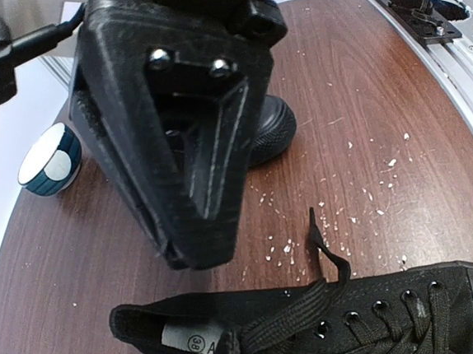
### Sideways direction to move the gripper away from the shoe @ (415, 328)?
Left

### Answer right or left: where is the size label @ (197, 337) relative to the shoe @ (415, 328) in the photo?
Left

### The shoe @ (415, 328) is the target. Does the size label @ (197, 337) need to go farther from the camera or closer to it to reach it? Answer with one word.
Closer

